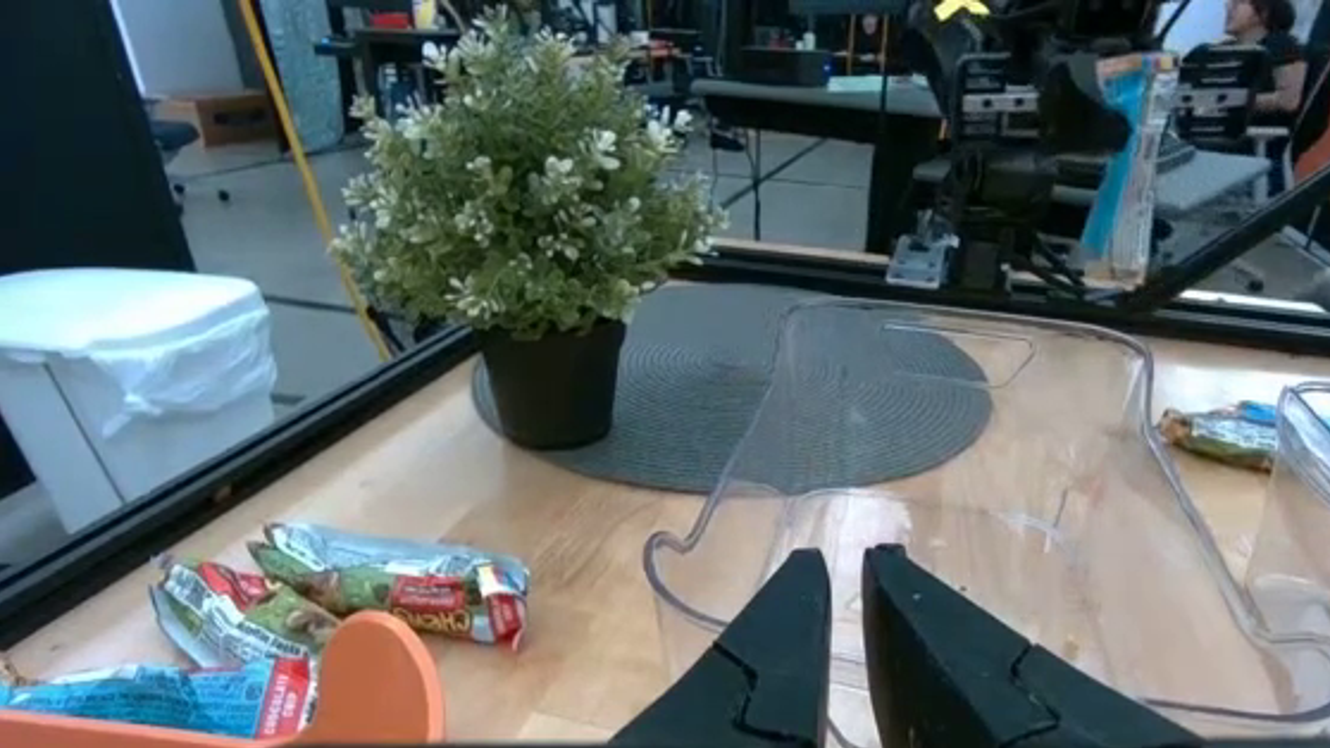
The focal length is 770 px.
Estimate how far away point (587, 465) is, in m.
0.453
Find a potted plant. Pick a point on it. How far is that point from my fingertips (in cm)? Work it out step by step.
Where the fingertips would meet: at (838, 572), depth ≈ 11.0 cm
Potted plant: at (530, 215), depth ≈ 36.2 cm
Ahead = object depth − fingertip depth = 36.2 − 11.0 = 25.2 cm
Right of the fingertips ≈ -12.1 cm
Down from the fingertips ≈ -12.3 cm
Total distance = √(ahead² + right² + down²) = √(25.2² + (-12.1)² + (-12.3)²) = 30.5 cm
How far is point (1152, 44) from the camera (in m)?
0.491
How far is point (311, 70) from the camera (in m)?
4.583
